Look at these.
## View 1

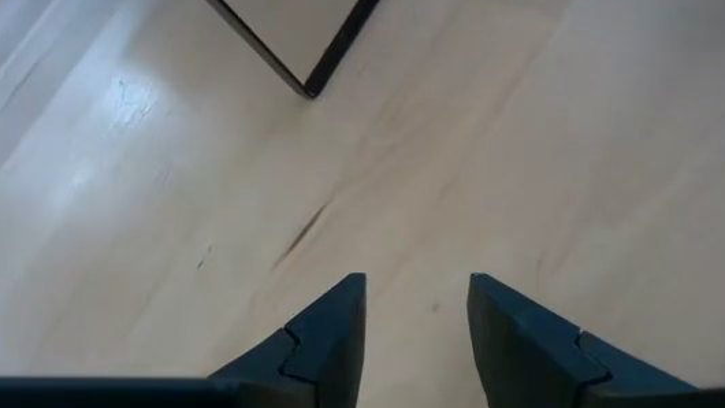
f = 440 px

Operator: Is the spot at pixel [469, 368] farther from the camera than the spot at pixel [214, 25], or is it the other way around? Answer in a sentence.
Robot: The spot at pixel [214, 25] is further away.
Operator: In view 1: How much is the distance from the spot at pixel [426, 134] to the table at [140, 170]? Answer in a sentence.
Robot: The distance is about 0.159 m.
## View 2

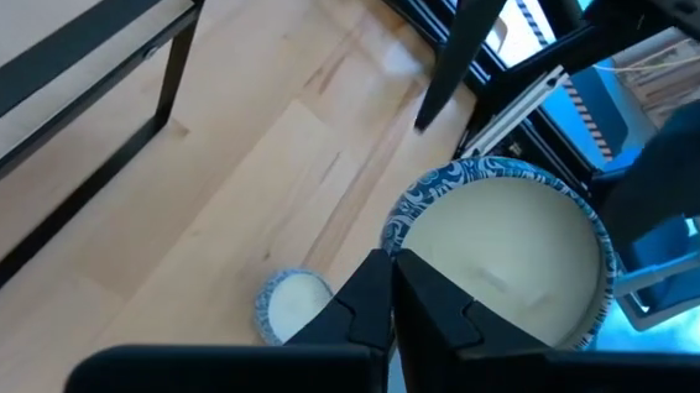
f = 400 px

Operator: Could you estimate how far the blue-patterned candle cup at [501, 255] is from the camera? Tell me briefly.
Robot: Close to 0.120 m.
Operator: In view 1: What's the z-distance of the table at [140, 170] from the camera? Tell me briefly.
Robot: Looks like 0.240 m.
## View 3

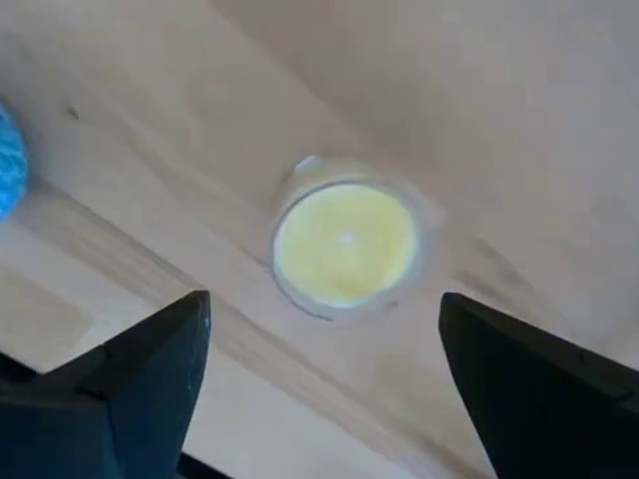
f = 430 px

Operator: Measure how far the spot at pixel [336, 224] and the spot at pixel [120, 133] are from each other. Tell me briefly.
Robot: Just about 0.091 m.
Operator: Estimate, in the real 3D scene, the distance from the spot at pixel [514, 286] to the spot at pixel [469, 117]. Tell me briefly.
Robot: About 0.081 m apart.
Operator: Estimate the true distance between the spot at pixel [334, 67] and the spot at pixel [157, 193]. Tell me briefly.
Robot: Roughly 0.084 m.
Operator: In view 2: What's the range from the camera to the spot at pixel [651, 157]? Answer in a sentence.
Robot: I'd estimate 0.135 m.
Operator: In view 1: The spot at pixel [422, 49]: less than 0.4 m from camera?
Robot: Yes
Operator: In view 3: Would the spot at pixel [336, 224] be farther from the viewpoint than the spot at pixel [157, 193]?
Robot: No
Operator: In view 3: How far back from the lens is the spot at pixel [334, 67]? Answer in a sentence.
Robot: That's 0.157 m.
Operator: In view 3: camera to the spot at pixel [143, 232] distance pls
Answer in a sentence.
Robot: I'd say 0.177 m.
